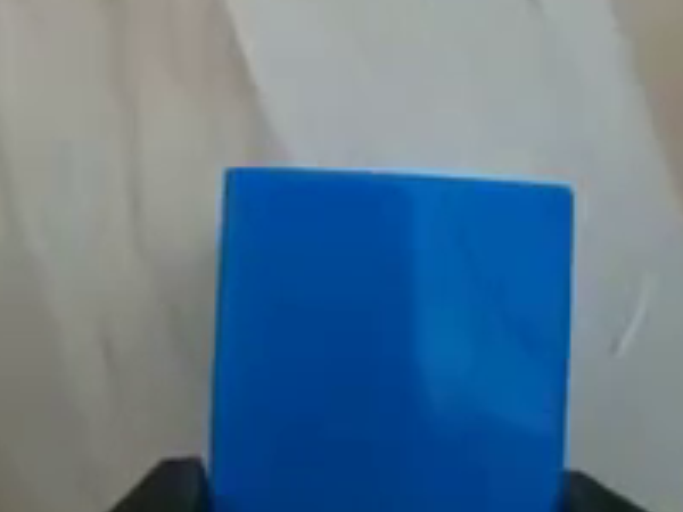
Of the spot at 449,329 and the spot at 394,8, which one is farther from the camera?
spot at 394,8

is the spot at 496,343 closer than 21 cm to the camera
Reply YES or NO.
YES

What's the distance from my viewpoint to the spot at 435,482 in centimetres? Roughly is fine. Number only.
10

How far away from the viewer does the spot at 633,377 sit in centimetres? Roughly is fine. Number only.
13

